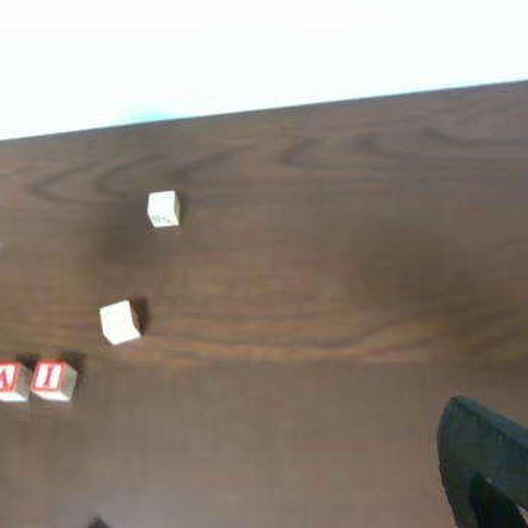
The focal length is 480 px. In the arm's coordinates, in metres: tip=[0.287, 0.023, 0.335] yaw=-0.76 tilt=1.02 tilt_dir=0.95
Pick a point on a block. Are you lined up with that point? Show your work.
Block: pixel (55, 374)
Where the gripper would land if it went straight down: below the picture
Error right in the picture: about -0.211 m
Error up in the picture: about 0.132 m
Picture right, in the arm's axes = (cos(yaw), sin(yaw)) = (cos(-0.76), sin(-0.76)) = (0.725, -0.689)
Picture up, in the arm's axes = (-sin(yaw), cos(yaw)) = (0.689, 0.725)
Move = error right * picture right + error up * picture up = -0.211 * (0.725, -0.689) + 0.132 * (0.689, 0.725) = (-0.062, 0.241) m
Goal = tip + move = (0.287, 0.023) + (-0.062, 0.241) = (0.225, 0.264) m
Length of the move = sqrt((-0.062)^2 + 0.241^2) = 0.249 m
Lined up (within 0.02 m)? 0.249 >= 0.02, so no
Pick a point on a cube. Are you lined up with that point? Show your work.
Cube: pixel (118, 314)
Where the gripper would land if it went straight down: below the picture
Error right in the picture: about -0.154 m
Error up in the picture: about 0.192 m
Picture right, in the arm's axes = (cos(yaw), sin(yaw)) = (cos(-0.76), sin(-0.76)) = (0.725, -0.689)
Picture up, in the arm's axes = (-sin(yaw), cos(yaw)) = (0.689, 0.725)
Move = error right * picture right + error up * picture up = -0.154 * (0.725, -0.689) + 0.192 * (0.689, 0.725) = (0.021, 0.245) m
Goal = tip + move = (0.287, 0.023) + (0.021, 0.245) = (0.308, 0.268) m
Length of the move = sqrt(0.021^2 + 0.245^2) = 0.246 m
Lined up (within 0.02 m)? 0.246 >= 0.02, so no
